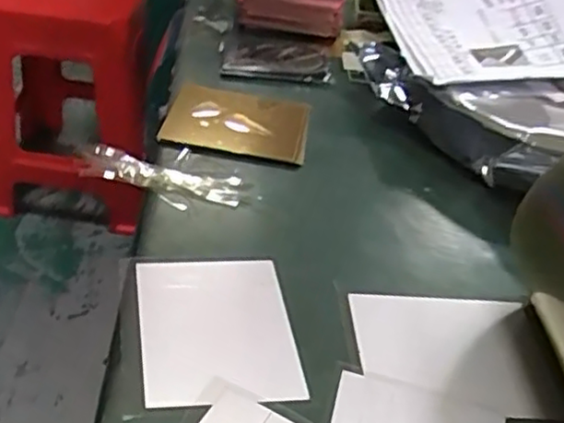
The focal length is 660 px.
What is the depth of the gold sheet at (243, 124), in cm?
49.7
